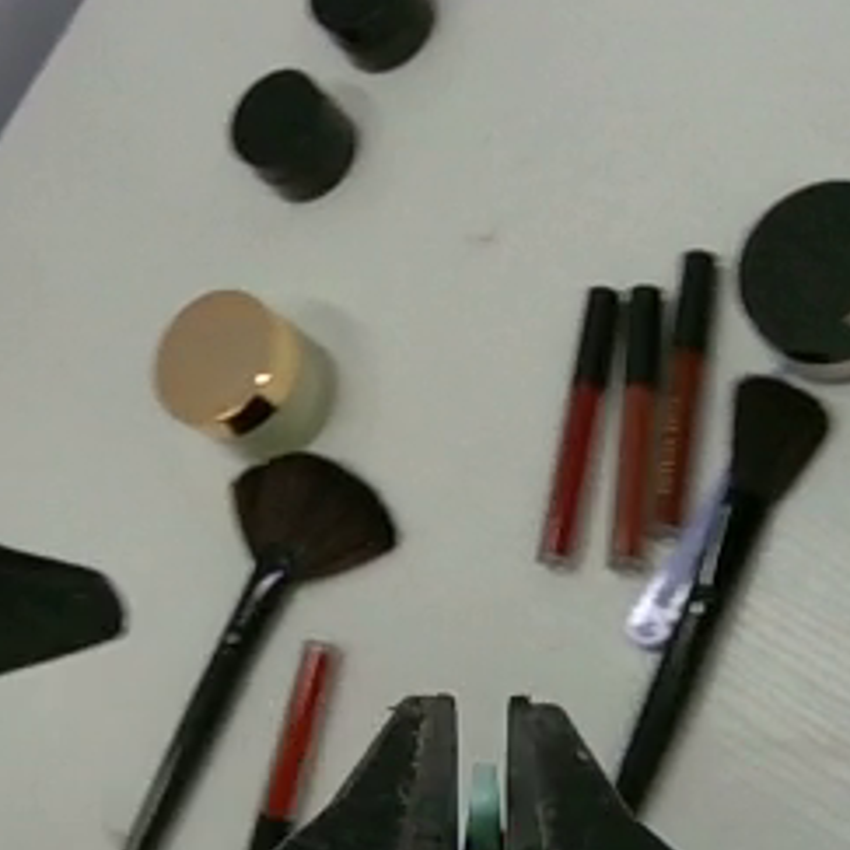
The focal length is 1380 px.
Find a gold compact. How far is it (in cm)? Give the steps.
Pixel: (239, 376)
Edge pixels: (168, 325), (319, 426)
Apparent span = √((319 − 168)² + (426 − 325)²) = 182 px
True span ≈ 7.0 cm
Depth = focal length × true span / apparent span = 1380 × 7.0 / 182 = 53.1 cm
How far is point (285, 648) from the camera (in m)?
0.527
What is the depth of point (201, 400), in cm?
52.0
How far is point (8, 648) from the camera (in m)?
0.217
